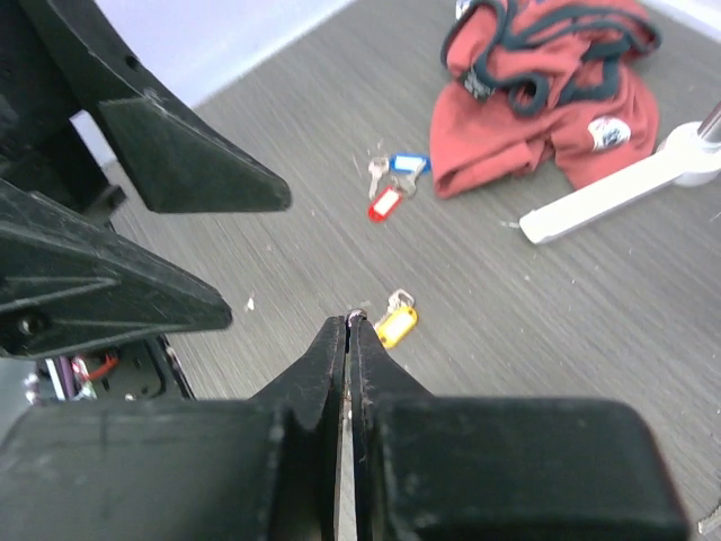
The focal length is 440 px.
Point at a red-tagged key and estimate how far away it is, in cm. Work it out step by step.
Pixel: (389, 200)
Edge pixels: (370, 218), (396, 192)
Size in pixels = √((396 - 370)² + (218 - 192)²) = 37 px
Real size ≈ 4.3 cm
Distance = focal length · real size / size in pixels = 440 · 4.3 / 37 = 51.1 cm
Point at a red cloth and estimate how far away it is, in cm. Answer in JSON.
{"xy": [481, 143], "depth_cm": 47.1}
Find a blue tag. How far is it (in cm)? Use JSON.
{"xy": [403, 162], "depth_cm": 51.5}
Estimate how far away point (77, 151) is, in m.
0.18
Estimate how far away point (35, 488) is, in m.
0.03
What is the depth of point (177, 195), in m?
0.20
